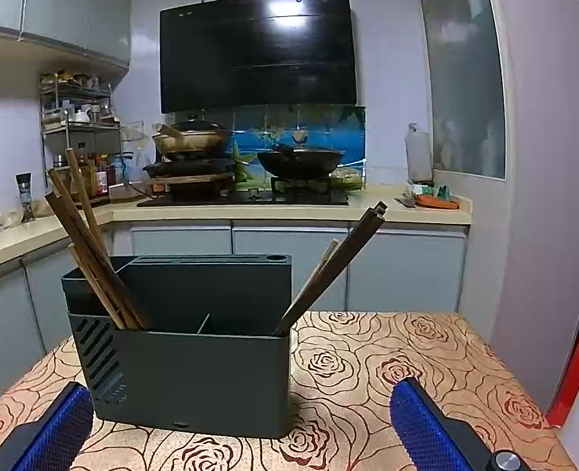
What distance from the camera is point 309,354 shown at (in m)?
0.480

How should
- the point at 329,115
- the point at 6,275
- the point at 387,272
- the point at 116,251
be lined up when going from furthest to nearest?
the point at 329,115 → the point at 116,251 → the point at 387,272 → the point at 6,275

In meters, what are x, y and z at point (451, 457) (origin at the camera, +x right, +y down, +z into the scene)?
(0.041, 0.051, 0.072)

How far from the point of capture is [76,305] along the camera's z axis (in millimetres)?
301

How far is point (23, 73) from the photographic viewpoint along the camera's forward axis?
108.4cm

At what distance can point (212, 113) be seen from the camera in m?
1.623

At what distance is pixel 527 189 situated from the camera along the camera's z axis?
2.514ft

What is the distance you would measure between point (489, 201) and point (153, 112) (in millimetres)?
1482

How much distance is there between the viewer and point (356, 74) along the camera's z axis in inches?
60.02

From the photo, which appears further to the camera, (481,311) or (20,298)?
(481,311)

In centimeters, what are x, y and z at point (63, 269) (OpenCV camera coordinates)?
(-65.1, 8.3, 92.9)

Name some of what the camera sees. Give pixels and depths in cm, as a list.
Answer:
- dark-grey slotted plastic utensil holder [197,363]: 29.8 cm

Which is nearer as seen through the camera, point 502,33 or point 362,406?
point 362,406

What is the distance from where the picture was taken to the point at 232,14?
139.6cm

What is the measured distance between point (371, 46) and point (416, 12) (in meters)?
0.302

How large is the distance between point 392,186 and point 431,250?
0.575 m

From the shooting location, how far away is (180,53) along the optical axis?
1.456 metres

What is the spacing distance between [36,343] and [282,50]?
1396 mm
